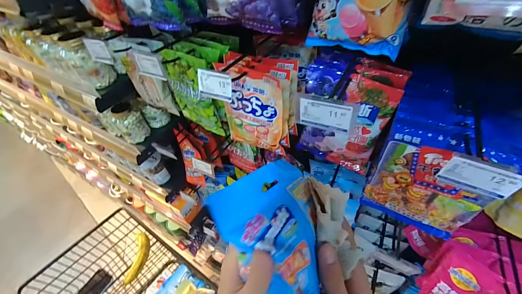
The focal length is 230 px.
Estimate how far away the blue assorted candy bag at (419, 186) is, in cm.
39.4
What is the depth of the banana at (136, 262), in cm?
89.7
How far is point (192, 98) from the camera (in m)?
0.533
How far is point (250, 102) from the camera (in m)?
0.477
